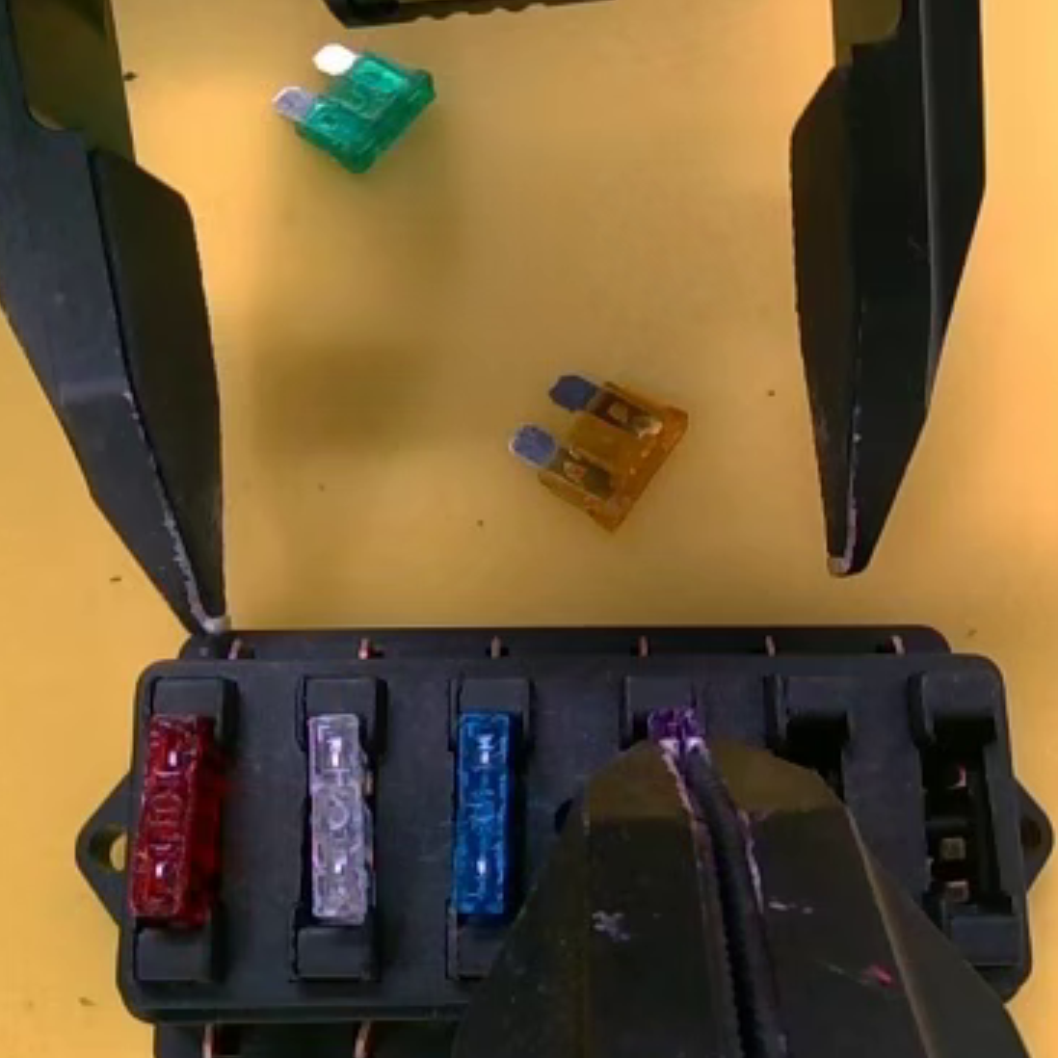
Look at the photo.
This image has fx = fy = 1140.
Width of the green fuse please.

0.016 m

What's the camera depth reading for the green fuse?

0.156 m

